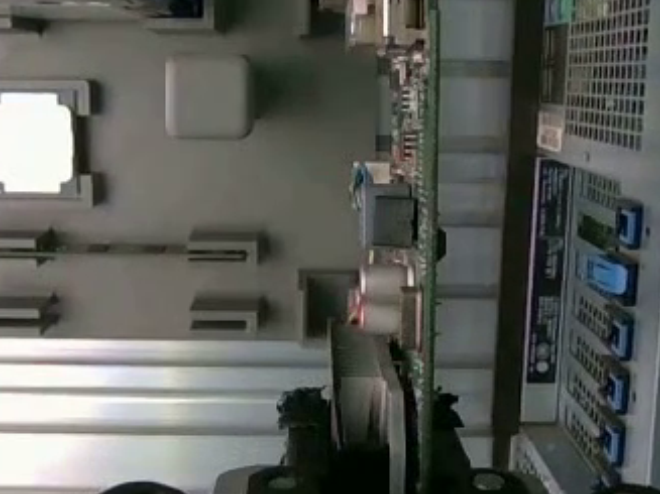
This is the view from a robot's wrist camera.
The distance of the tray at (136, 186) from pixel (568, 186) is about 22 centimeters.
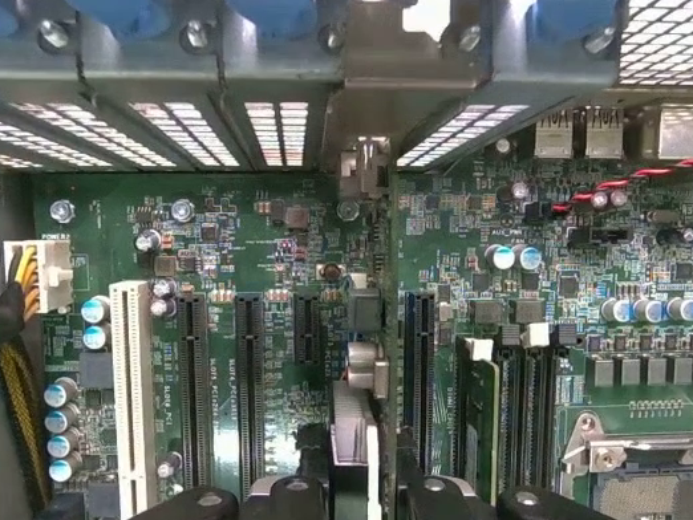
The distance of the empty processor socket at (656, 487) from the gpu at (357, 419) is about 15 centimeters.
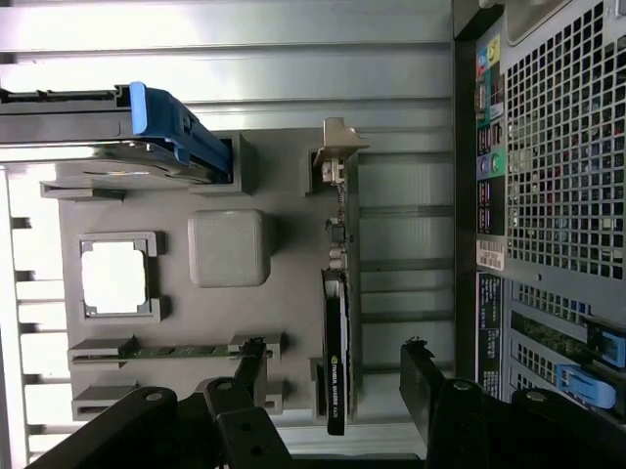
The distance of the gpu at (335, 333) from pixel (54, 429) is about 25 centimeters.
